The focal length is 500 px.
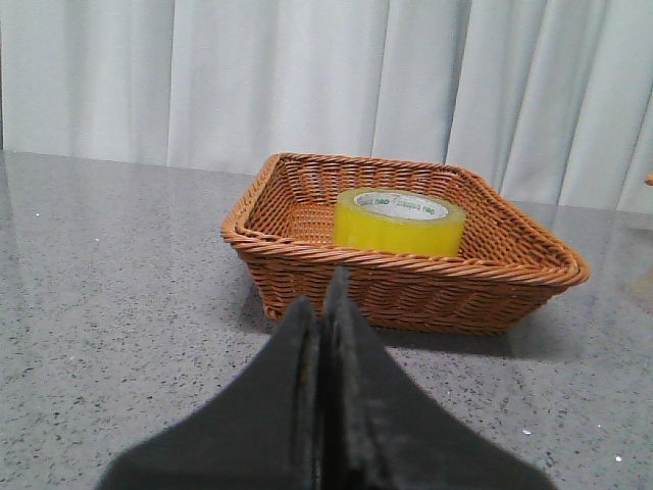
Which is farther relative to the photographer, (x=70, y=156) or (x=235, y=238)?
(x=70, y=156)

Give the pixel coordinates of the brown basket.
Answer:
[409, 292]

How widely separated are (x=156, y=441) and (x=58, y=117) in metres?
0.83

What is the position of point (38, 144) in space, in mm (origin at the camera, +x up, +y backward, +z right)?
(122, -788, -452)

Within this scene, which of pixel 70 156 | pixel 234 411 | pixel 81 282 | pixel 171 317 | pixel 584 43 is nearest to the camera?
pixel 234 411

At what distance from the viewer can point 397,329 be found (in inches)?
13.90

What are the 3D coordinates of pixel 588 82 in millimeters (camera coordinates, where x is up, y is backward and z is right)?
(210, -757, 391)

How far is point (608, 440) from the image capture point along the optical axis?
0.864 feet

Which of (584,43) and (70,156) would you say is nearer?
(584,43)

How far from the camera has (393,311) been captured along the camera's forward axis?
1.101 ft

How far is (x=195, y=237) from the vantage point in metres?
0.50

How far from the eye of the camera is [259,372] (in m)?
0.08

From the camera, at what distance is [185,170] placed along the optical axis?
78.1 centimetres

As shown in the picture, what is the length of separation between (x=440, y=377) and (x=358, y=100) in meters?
0.53

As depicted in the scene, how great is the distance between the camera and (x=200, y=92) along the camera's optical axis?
2.469 feet

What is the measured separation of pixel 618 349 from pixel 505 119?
474 mm

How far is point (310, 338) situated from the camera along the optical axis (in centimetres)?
10.5

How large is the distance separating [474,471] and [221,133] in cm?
75.3
